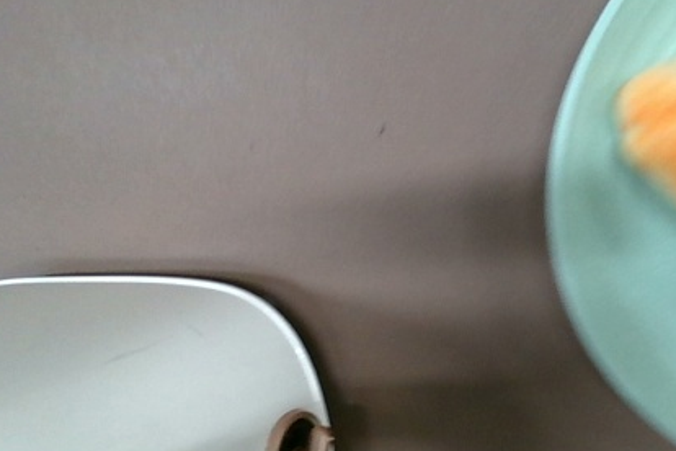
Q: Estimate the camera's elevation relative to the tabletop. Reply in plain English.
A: It's 8.9 inches up.
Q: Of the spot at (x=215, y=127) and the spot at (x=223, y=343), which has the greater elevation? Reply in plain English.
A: The spot at (x=223, y=343) is higher.
